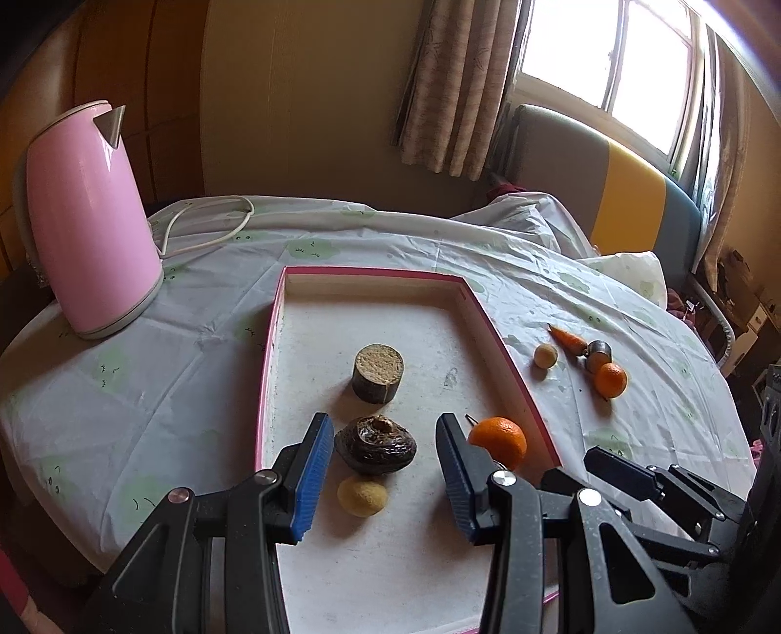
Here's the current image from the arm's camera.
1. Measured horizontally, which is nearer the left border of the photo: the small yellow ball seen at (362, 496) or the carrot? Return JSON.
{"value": "the small yellow ball"}
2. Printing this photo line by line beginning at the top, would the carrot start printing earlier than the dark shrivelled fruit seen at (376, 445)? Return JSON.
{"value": "yes"}
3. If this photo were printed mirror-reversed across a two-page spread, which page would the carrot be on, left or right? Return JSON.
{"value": "left"}
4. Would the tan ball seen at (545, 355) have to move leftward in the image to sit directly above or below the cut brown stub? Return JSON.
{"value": "yes"}
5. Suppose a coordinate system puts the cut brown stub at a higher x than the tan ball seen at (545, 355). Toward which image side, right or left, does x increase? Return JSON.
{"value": "left"}
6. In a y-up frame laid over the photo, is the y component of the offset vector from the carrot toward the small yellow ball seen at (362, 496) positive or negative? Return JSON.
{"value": "negative"}
